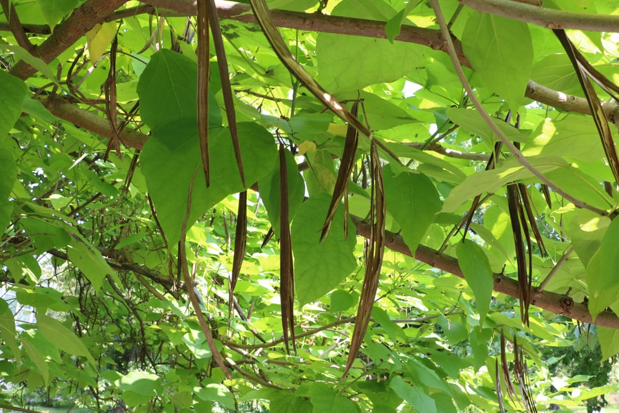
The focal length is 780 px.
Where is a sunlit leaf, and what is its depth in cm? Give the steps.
Location: (317, 253)
Endpoints: (319, 194), (319, 296)
Size in the image = 296 − 194 = 102 px
True size ≈ 16.6 cm
Distance from the camera = focal length × true size / size in the image = 780 × 16.6 / 102 = 126.9 cm
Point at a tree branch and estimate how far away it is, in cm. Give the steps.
Location: (90, 121)
Endpoints: (38, 97), (143, 144)
Size in the image = √((143 − 38)² + (144 − 97)²) = 115 px
True size ≈ 26.1 cm
Distance from the camera = focal length × true size / size in the image = 780 × 26.1 / 115 = 177.0 cm
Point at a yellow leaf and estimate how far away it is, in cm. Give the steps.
Location: (99, 39)
Endpoints: (90, 64), (109, 21)
Size in the image = √((109 − 90)² + (64 − 21)²) = 47 px
True size ≈ 9.0 cm
Distance from the camera = focal length × true size / size in the image = 780 × 9.0 / 47 = 149.4 cm
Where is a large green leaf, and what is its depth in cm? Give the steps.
Location: (184, 162)
Endpoints: (148, 191), (272, 137)
Size in the image = √((272 − 148)² + (191 − 137)²) = 135 px
True size ≈ 18.7 cm
Distance from the camera = focal length × true size / size in the image = 780 × 18.7 / 135 = 108.0 cm
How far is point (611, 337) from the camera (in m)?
1.750
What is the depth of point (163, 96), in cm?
117.5
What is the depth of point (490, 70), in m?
1.177
